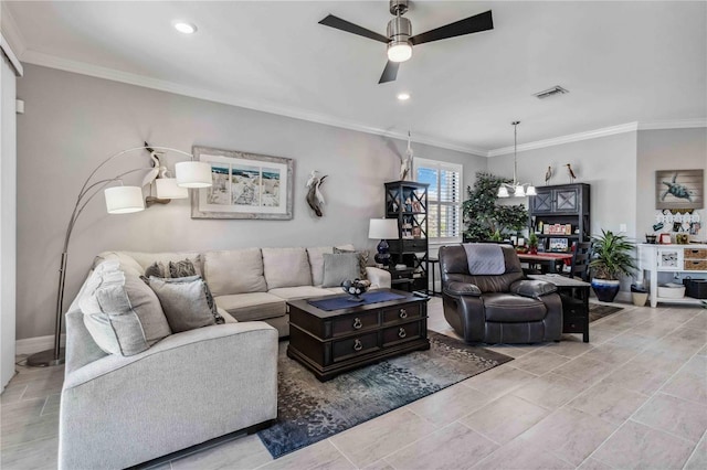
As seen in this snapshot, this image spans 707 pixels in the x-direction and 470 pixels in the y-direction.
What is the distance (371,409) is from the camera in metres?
2.27

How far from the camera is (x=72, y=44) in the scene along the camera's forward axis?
305 centimetres

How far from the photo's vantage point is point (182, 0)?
2.42 metres

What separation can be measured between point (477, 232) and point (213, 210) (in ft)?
15.9

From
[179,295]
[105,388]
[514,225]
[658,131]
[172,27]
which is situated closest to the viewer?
[105,388]

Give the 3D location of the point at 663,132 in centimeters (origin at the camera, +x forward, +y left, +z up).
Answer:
(527, -466, 154)

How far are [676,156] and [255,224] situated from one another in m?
6.23

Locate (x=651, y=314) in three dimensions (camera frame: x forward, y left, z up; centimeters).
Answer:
(461, -392, -105)

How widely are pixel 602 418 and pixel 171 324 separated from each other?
266 cm

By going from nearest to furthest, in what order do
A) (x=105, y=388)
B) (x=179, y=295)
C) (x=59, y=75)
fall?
(x=105, y=388), (x=179, y=295), (x=59, y=75)

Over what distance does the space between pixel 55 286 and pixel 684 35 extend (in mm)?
5962

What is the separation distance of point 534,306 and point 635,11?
2.48m

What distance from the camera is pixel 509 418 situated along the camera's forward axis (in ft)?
7.11

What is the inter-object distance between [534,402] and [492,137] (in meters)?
4.86

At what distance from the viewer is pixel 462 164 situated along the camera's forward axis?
6.88 metres

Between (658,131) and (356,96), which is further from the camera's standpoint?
(658,131)

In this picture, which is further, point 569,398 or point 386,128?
point 386,128

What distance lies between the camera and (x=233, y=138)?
4.27m

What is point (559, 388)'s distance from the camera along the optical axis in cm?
255

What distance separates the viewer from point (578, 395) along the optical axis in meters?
2.46

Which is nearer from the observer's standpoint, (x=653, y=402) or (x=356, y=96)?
(x=653, y=402)

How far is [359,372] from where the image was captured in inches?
111

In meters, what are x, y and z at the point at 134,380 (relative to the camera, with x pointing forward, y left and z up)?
(1.66, 1.04, -0.69)
